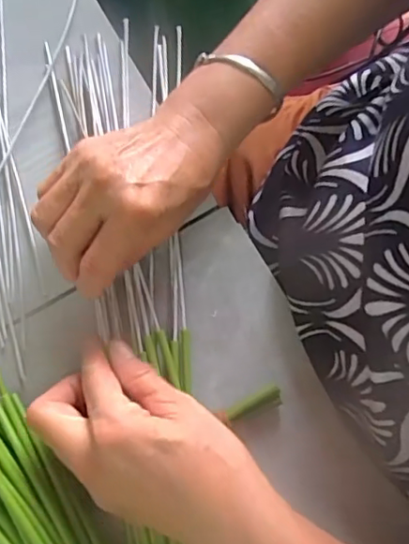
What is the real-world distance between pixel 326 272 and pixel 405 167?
0.093 meters

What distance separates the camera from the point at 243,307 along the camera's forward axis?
1.261 ft

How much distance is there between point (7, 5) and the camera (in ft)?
1.226

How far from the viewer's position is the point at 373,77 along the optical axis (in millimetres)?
445

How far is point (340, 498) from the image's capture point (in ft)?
1.260

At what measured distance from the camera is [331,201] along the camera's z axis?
1.156 feet

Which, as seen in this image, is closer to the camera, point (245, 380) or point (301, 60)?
point (301, 60)

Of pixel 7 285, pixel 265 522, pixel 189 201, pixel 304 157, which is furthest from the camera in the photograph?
pixel 304 157

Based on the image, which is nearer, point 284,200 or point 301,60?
point 301,60

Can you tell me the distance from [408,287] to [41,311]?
0.219 metres

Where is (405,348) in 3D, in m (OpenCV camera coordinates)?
(0.092, 0.033, 0.290)

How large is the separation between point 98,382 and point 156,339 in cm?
6.2

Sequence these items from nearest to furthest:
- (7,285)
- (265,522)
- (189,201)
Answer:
(265,522) < (189,201) < (7,285)

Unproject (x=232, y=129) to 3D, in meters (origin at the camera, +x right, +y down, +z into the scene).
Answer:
(0.016, -0.088, 0.344)

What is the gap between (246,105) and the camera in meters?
0.345

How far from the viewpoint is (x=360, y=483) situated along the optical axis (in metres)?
0.391

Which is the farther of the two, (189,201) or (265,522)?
(189,201)

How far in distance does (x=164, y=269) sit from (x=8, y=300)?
0.106m

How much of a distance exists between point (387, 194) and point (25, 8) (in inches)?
10.98

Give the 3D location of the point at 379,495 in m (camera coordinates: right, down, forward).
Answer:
(0.104, 0.135, 0.393)

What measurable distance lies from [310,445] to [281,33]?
0.850 ft

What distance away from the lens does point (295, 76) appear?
0.353m

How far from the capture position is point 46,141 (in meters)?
0.374
